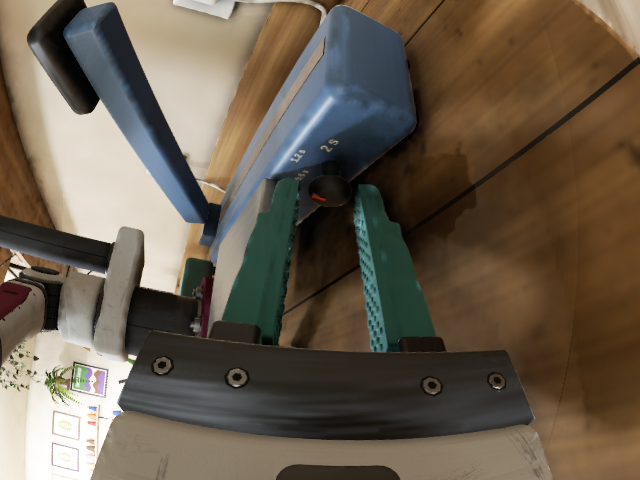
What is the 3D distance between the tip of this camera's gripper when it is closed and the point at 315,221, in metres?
0.080

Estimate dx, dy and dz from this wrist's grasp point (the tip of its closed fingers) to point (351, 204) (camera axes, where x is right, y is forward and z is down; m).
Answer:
(0.016, 0.034, 0.001)

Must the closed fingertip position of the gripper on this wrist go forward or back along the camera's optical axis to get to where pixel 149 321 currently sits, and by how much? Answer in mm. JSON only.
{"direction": "forward", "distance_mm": 213}

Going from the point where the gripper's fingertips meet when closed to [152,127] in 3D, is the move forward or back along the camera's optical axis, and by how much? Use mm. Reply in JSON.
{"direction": "forward", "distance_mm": 22}

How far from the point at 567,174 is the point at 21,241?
2.058 ft

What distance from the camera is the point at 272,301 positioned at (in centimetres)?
8.9

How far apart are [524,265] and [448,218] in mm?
41

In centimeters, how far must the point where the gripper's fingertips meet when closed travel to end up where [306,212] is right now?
6.2

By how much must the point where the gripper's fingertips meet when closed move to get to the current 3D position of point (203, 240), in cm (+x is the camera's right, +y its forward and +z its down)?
(-13.5, 18.8, 2.3)

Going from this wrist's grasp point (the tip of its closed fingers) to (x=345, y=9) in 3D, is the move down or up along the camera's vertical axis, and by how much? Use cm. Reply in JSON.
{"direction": "up", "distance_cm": 10.1}

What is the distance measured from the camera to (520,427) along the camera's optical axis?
0.047 metres

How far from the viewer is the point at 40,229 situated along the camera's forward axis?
0.396 metres

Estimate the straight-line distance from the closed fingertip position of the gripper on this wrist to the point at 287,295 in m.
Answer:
0.124

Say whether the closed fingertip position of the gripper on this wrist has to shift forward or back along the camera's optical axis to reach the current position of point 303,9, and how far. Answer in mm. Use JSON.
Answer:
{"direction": "forward", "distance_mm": 173}

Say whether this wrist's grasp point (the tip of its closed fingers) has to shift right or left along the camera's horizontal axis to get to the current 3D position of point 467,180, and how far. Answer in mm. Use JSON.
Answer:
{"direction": "right", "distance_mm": 54}

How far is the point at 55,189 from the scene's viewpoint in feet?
2.212

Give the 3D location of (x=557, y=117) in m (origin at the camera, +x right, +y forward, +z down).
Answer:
(0.078, 0.083, -0.040)

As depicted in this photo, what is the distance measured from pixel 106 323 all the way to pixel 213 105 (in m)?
0.382

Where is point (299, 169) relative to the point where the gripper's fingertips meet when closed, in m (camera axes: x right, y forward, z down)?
(-0.015, 0.010, -0.016)

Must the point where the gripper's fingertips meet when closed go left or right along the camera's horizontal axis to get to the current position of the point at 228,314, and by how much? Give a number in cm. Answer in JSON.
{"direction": "left", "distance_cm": 2.8}
